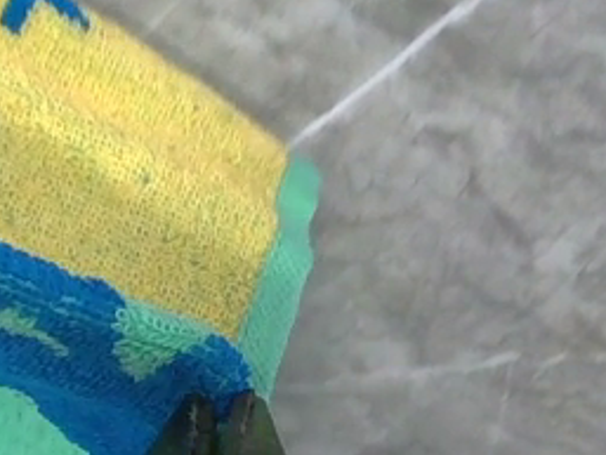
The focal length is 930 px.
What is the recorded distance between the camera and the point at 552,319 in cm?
25.5

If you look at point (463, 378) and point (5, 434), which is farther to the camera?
point (463, 378)

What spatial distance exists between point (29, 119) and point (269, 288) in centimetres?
6.7

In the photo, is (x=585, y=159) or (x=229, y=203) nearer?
(x=229, y=203)

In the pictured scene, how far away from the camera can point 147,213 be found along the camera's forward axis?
0.210 meters

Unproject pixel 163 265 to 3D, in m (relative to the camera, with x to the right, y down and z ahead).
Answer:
(-0.032, 0.009, 0.211)

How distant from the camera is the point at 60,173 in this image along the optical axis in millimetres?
204

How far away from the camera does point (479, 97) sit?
242mm

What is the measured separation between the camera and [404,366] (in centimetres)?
24.2

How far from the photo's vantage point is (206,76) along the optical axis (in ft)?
0.718

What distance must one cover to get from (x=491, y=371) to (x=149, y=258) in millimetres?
100

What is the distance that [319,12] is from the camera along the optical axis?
22.6 centimetres

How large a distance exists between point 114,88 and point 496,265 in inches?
4.29

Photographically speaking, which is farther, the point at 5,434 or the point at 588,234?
the point at 588,234

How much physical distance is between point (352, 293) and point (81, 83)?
0.084 meters

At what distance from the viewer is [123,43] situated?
0.211 meters

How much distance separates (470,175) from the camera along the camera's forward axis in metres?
0.243

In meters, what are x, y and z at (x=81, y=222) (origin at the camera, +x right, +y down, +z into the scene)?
(-0.049, -0.001, 0.205)

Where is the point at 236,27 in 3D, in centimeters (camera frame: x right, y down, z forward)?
(-1.6, -4.6, 22.0)

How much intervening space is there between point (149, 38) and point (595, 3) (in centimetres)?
11.7

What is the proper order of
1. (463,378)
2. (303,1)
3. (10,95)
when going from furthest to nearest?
1. (463,378)
2. (303,1)
3. (10,95)

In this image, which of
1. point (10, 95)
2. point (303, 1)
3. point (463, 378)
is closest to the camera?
point (10, 95)
